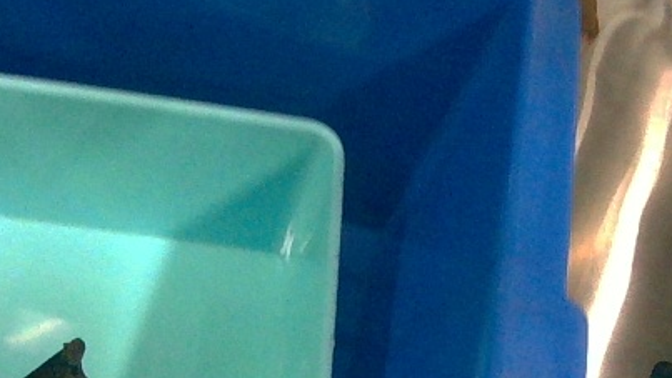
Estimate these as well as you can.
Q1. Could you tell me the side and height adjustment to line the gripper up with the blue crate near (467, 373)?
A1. To face the blue crate near (467, 373) head-on, the hand should translate 3.0 centimetres to the right and 4.2 centimetres down.

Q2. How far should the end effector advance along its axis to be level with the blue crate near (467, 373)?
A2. Ignoring sideways offset, the blue crate near (467, 373) is ahead of the fingertips along the gripper's axis by 4.5 centimetres.

